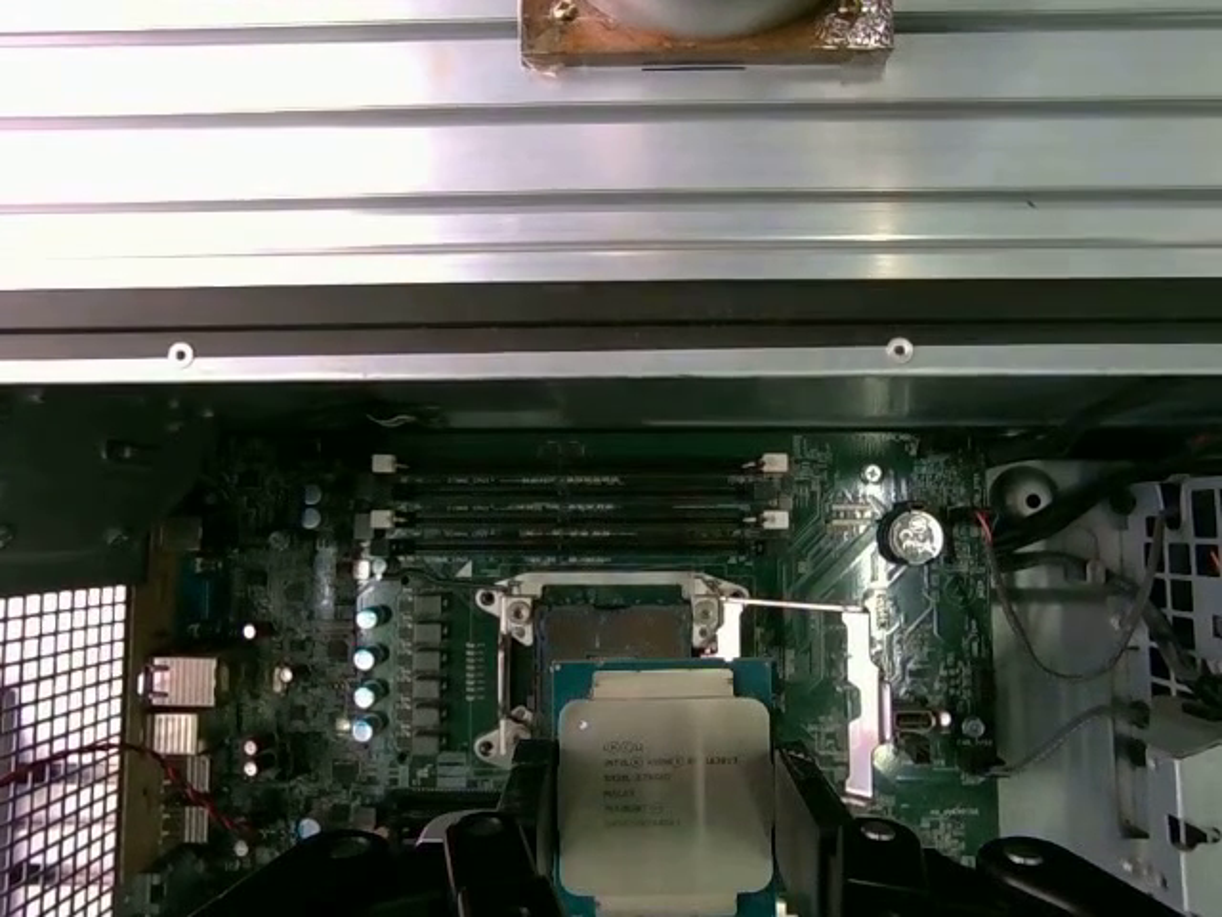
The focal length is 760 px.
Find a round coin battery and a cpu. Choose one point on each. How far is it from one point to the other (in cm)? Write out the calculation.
Round coin battery: at (915, 533), depth ≈ 28.1 cm
Cpu: at (663, 791), depth ≈ 15.0 cm
Offset in the image plane ≈ 11.1 cm
Depth offset = 28.1 − 15.0 = 13.1 cm
Distance = √(offset in the image plane² + depth offset²) = √(11.1² + 13.1²) = 17.2 cm
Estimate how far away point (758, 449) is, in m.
0.29
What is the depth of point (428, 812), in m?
0.28
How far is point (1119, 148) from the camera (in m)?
0.32
